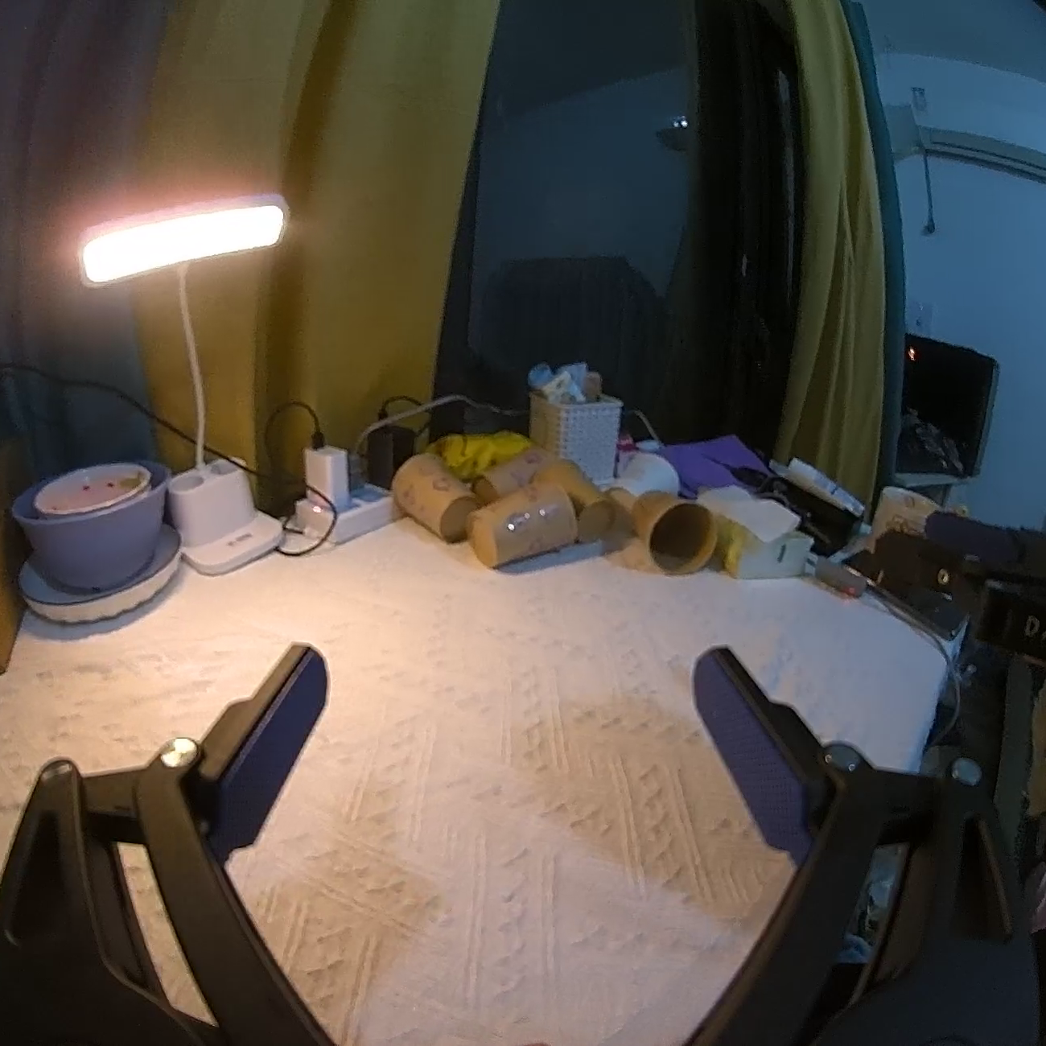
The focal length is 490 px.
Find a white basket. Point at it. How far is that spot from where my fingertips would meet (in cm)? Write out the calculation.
Where the fingertips would meet: at (505, 648), depth ≈ 13.1 cm
White basket: at (579, 434), depth ≈ 62.2 cm
Ahead = object depth − fingertip depth = 62.2 − 13.1 = 49.1 cm
Right of the fingertips ≈ 9.5 cm
Down from the fingertips ≈ -14.6 cm
Distance = √(ahead² + right² + down²) = √(49.1² + 9.5² + (-14.6)²) = 52.1 cm
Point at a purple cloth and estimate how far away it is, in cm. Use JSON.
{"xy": [704, 467], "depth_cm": 65.9}
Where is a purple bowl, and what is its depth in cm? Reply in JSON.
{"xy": [96, 549], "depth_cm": 29.3}
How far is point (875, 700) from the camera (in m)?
0.277
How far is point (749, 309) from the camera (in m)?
1.013
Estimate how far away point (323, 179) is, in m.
0.383
